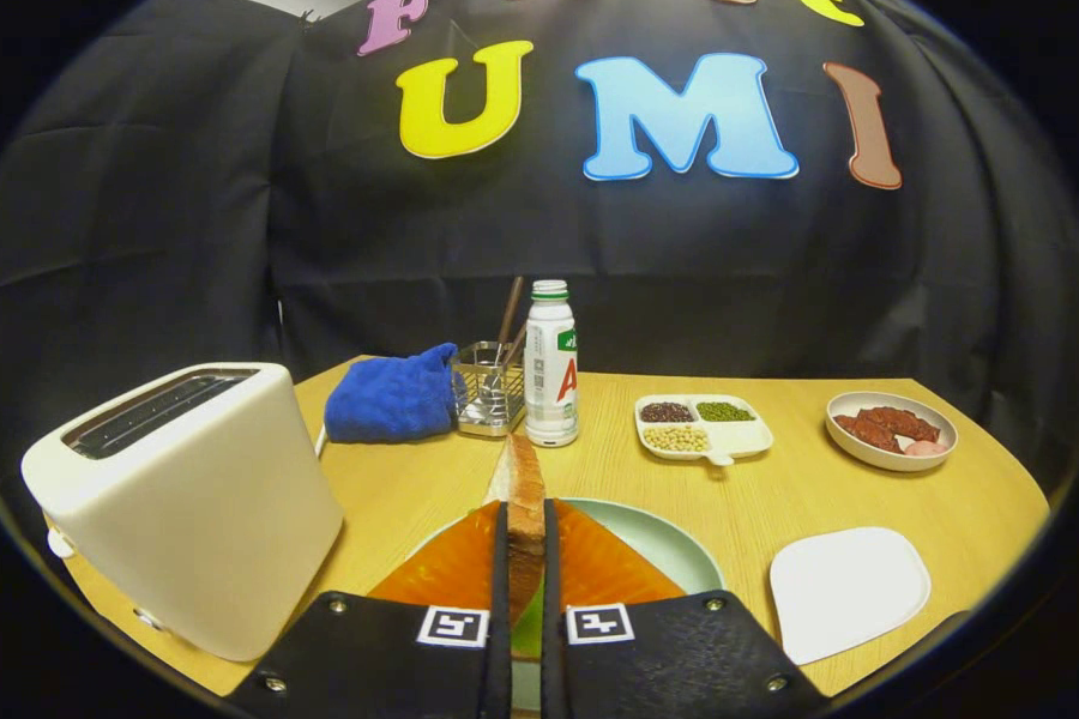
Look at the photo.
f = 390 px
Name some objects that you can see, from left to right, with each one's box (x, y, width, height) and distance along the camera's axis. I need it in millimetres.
blue towel: [325, 343, 132, 99], 426 mm
yellow letter: [396, 41, 138, 118], 655 mm
wire utensil basket: [452, 340, 73, 97], 448 mm
light green plate: [512, 497, 213, 215], 225 mm
white bottle: [524, 279, 55, 168], 399 mm
blue letter: [575, 54, 223, 127], 462 mm
white divided dish: [634, 394, 139, 72], 390 mm

